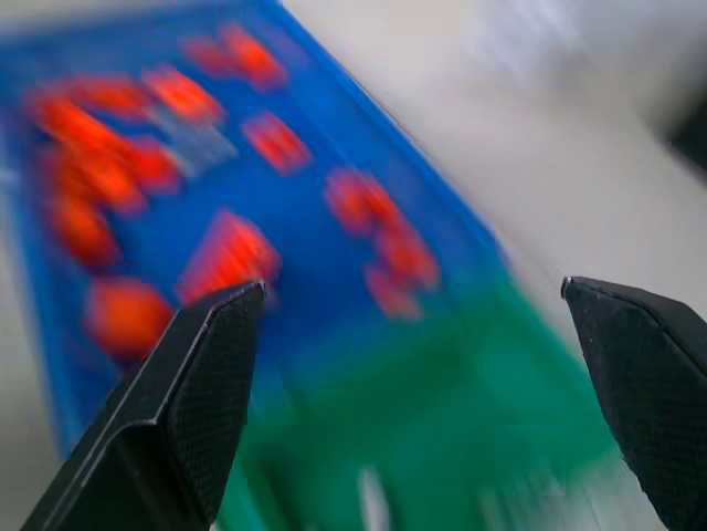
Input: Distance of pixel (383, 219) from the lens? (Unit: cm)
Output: around 27.4 cm
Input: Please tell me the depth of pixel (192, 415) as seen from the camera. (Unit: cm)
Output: around 6.3 cm
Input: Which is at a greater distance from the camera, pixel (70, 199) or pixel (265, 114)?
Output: pixel (265, 114)
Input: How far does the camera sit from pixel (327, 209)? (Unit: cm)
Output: around 28.0 cm
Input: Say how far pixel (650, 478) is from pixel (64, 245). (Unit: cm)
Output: around 27.7 cm
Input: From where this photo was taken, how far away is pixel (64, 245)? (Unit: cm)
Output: around 24.5 cm
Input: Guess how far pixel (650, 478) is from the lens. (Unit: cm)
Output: around 7.2 cm
